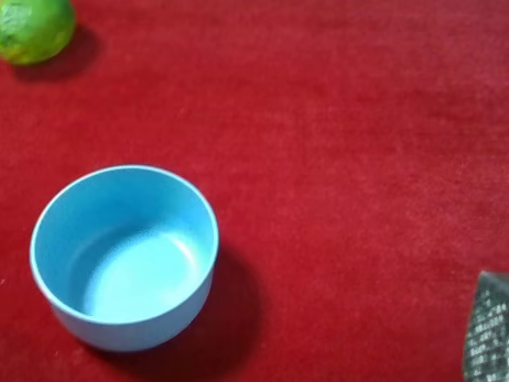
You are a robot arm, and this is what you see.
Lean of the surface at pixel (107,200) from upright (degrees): 12
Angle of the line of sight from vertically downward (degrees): 38
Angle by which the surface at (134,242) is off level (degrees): 5
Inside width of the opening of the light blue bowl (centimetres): 11.0
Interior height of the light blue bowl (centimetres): 5.2
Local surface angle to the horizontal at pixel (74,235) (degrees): 75
